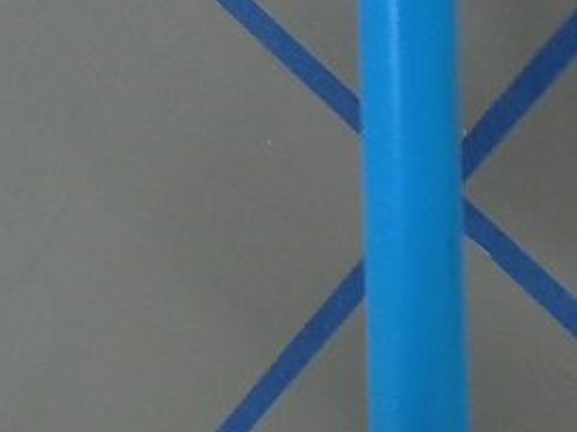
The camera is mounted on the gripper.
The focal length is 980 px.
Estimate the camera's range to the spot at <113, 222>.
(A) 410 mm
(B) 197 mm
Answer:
(A) 410 mm
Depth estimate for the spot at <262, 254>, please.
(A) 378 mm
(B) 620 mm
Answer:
(A) 378 mm
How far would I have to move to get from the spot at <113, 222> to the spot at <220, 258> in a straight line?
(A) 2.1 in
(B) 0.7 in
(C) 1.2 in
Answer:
(A) 2.1 in
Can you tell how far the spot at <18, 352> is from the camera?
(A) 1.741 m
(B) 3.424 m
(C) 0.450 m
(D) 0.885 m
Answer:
(C) 0.450 m
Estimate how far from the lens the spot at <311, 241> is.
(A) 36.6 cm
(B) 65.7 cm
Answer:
(A) 36.6 cm
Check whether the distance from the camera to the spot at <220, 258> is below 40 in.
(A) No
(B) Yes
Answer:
(B) Yes
